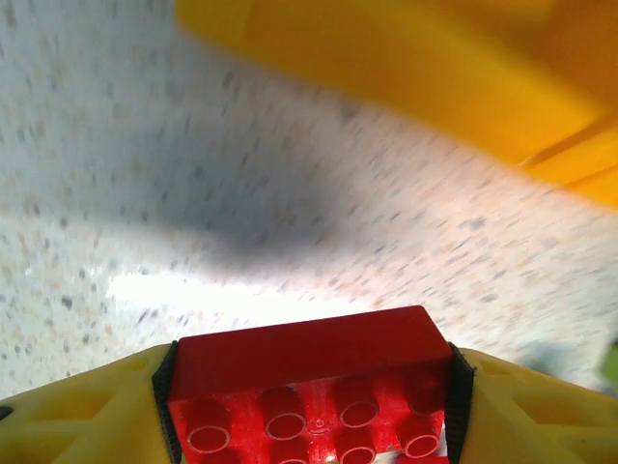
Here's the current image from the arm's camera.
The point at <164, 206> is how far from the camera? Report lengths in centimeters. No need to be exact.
12
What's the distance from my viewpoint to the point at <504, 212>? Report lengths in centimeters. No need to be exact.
15
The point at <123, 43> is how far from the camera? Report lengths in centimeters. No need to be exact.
11
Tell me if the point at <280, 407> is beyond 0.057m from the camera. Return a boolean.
true
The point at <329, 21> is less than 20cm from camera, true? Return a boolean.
true
